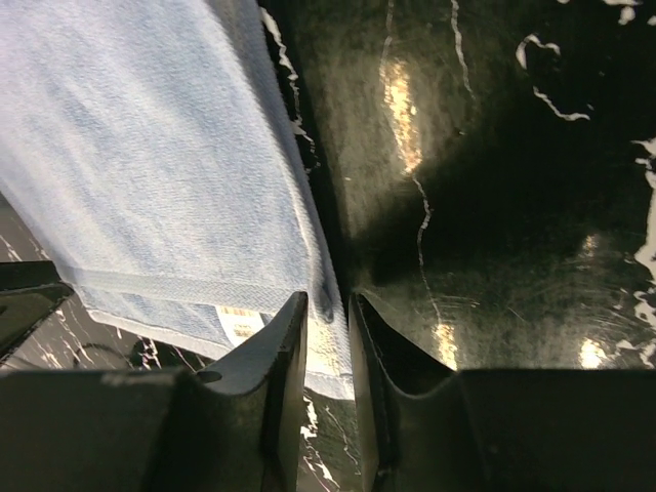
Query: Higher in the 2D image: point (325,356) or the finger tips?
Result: the finger tips
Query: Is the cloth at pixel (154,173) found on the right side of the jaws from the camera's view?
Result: no
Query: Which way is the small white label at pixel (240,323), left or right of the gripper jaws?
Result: left
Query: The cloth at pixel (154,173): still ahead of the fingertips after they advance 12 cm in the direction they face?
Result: no
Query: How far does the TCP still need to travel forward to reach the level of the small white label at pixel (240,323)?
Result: 2.0 cm
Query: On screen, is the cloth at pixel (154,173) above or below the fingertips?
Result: above
